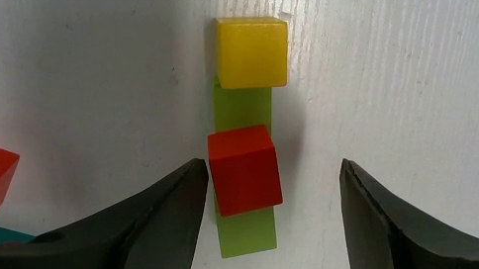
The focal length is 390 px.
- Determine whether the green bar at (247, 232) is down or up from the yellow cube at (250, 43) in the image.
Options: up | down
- down
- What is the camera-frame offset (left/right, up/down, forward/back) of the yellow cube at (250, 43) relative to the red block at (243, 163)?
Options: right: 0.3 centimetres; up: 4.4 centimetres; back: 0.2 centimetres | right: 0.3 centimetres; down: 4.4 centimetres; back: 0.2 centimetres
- right: 0.3 centimetres; up: 4.4 centimetres; back: 0.2 centimetres
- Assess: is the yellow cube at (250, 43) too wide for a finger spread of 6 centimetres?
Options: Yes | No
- No
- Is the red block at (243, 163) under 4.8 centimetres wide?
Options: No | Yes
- Yes
